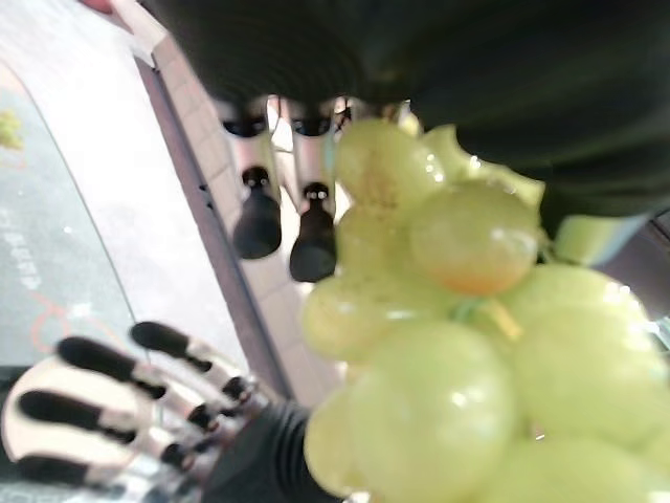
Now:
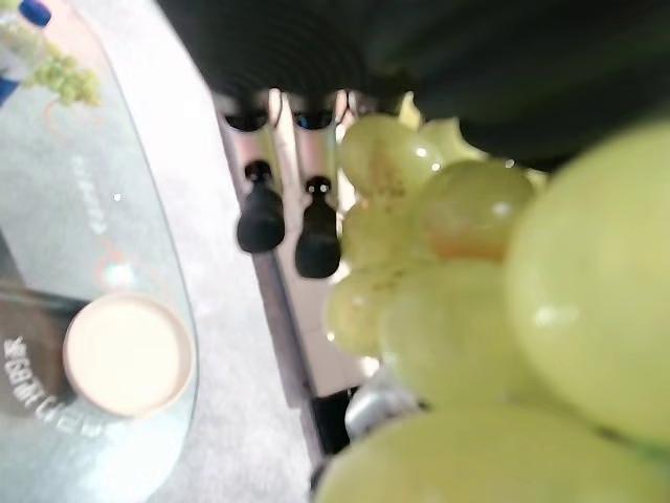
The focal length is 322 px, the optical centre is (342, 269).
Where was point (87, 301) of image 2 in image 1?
[26, 367]
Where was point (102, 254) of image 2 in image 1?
[38, 310]
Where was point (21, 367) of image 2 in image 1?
out of view
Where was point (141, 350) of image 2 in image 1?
hidden
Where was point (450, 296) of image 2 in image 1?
moved
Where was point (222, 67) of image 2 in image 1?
on the gripper
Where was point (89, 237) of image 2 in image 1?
[22, 294]
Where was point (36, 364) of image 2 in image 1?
out of view
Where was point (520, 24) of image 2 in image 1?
on the gripper
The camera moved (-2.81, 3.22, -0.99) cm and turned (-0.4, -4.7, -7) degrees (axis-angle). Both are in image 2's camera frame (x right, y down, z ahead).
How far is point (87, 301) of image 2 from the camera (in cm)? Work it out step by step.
In image 1: (26, 367)
Lens distortion: small
Corrected for the turn = (26, 367) rotated by (0.4, 4.7, 7) degrees = (66, 323)
Parallax in y = 323 - 301 = 22 px
Pixels from centre = 323 - 269 = 54 px
Depth = (focal length × move down - pixels from centre × move ahead) / parallax = (322 × 3.22 - 54 × (-0.99)) / 22 = (1036.84 - (-53.46)) / 22 = 1090.3 / 22 = 49.6 cm
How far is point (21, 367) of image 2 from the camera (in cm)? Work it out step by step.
In image 1: out of view, so can't triangulate
Estimated depth ≈ 39.5 cm
